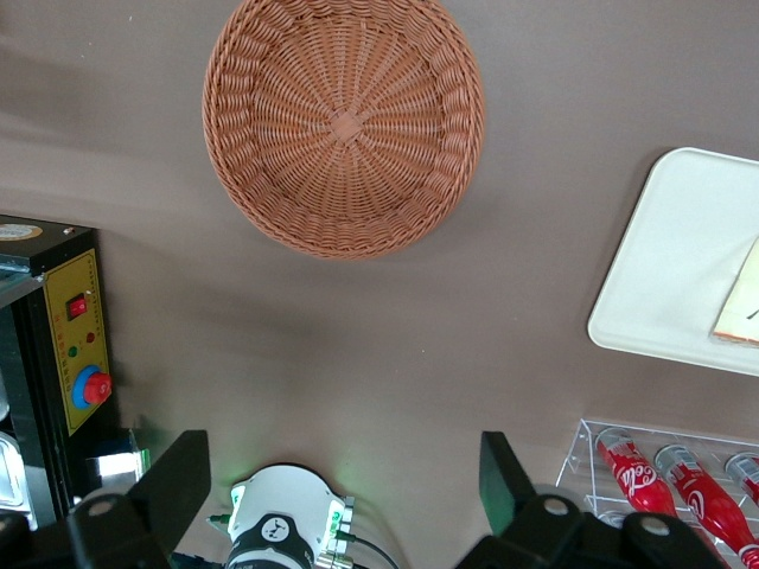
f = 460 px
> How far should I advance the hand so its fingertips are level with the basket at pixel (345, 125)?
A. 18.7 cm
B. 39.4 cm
B.
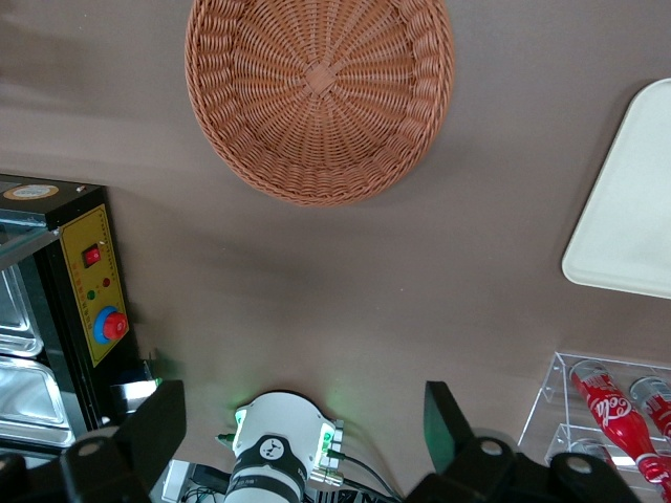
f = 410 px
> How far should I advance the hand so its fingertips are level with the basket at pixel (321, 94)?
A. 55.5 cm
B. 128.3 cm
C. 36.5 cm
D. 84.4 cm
C.
